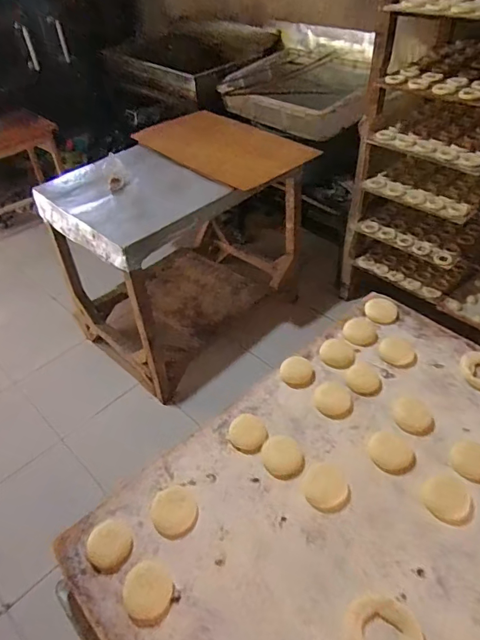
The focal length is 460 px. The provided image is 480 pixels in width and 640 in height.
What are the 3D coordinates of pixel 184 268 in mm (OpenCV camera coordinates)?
(-250, -232, 2059)

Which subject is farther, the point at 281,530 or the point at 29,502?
the point at 29,502

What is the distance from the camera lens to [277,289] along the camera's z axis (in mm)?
2016

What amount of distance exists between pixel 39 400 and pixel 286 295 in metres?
1.104

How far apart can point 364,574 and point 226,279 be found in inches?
63.93

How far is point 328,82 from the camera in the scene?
215.7 centimetres

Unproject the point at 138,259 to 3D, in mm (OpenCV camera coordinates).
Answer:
(-304, -182, 1371)

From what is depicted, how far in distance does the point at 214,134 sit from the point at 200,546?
4.923 feet

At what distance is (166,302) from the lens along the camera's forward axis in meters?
1.959

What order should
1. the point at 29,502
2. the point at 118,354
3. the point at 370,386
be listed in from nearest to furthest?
the point at 370,386, the point at 29,502, the point at 118,354

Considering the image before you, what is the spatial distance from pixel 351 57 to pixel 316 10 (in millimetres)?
378

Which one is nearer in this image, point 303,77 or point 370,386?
point 370,386

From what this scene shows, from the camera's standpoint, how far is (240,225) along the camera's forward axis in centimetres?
271.0

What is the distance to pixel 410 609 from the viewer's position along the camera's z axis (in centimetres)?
44.0

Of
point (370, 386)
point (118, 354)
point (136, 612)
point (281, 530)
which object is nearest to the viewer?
point (136, 612)

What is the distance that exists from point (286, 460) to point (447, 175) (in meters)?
1.496

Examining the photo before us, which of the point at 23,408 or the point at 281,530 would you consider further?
the point at 23,408

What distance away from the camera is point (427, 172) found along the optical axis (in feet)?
5.710

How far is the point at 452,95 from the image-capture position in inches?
53.12

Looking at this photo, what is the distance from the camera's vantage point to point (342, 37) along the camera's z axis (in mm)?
2109

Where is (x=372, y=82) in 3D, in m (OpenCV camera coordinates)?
(0.437, -0.782, 1.508)

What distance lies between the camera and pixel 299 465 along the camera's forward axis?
0.554m

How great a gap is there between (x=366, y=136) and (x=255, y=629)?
1636 mm
